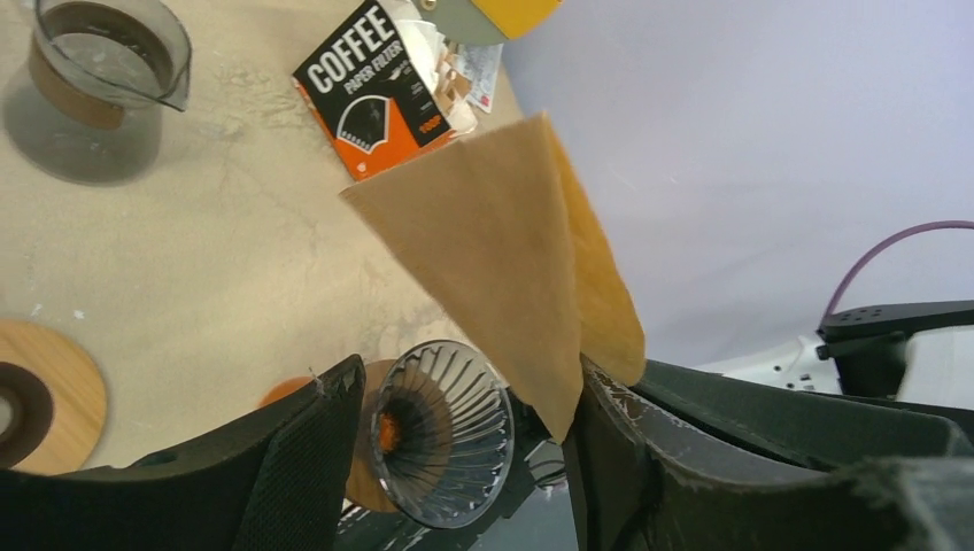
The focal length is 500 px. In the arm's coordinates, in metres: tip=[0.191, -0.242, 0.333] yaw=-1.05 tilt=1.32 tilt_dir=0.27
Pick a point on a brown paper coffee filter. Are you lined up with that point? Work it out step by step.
Brown paper coffee filter: pixel (532, 303)
Spot straight below the gripper: (174, 432)
Offset right in the image ≈ -0.010 m (measured parallel to the ground, though from here the point appears right of the landing spot)
Offset up in the image ≈ 0.008 m
Image right, in the arm's axes = (cos(yaw), sin(yaw)) = (cos(-1.05), sin(-1.05)) = (0.498, -0.867)
Image up, in the arm's axes = (-sin(yaw), cos(yaw)) = (0.867, 0.498)
Move = offset right * image right + offset up * image up = -0.010 * (0.498, -0.867) + 0.008 * (0.867, 0.498) = (0.002, 0.013) m
New position = tip + move = (0.191, -0.242) + (0.002, 0.013) = (0.193, -0.229) m
Length of the move = sqrt(0.002^2 + 0.013^2) = 0.013 m
Lined up (within 0.02 m)? 0.013 < 0.02, so yes
